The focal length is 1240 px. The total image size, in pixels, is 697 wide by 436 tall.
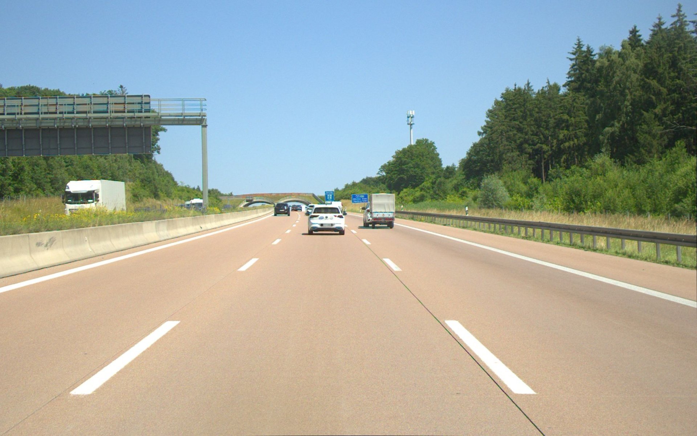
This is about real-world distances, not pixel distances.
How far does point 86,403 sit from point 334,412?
6.36 ft

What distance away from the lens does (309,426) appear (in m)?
8.46

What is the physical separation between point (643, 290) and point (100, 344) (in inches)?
447

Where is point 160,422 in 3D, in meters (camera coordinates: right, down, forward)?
(-1.30, 1.45, 8.71)

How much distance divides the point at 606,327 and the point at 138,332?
565 cm

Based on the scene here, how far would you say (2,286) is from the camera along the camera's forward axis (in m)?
22.1

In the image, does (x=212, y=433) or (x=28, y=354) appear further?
(x=28, y=354)

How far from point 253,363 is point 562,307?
7.44m

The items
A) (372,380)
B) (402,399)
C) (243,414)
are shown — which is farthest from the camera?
(372,380)

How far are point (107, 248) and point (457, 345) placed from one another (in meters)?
23.6

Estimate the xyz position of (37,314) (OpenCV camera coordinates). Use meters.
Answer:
(-4.15, 1.34, 16.73)

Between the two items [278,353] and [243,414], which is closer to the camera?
[243,414]

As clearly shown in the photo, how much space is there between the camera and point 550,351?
41.8 ft

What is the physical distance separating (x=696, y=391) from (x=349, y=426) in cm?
330

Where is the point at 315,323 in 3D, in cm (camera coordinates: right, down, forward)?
(-39, 137, 1569)

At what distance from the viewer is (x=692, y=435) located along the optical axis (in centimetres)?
820

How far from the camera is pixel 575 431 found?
8.36 metres

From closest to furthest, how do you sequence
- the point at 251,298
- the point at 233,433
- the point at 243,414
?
1. the point at 233,433
2. the point at 243,414
3. the point at 251,298

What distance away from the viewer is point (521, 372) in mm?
11210

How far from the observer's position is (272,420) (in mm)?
8689

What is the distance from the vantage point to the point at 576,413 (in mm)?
9000

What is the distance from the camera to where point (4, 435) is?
8133 mm
